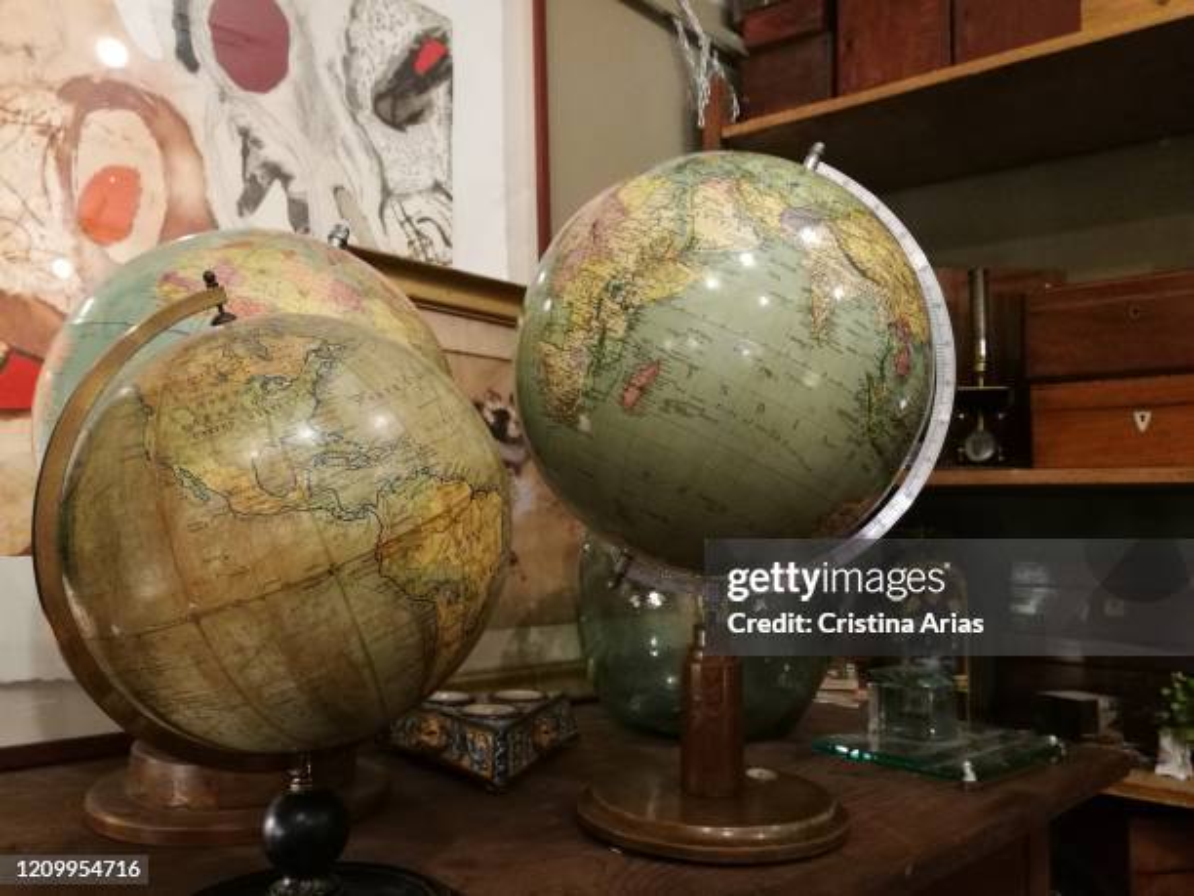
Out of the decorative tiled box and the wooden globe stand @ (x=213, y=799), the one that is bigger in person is the wooden globe stand.
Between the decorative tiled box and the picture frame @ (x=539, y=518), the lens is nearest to the decorative tiled box.
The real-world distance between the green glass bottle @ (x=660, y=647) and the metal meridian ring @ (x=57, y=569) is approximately 2 ft.
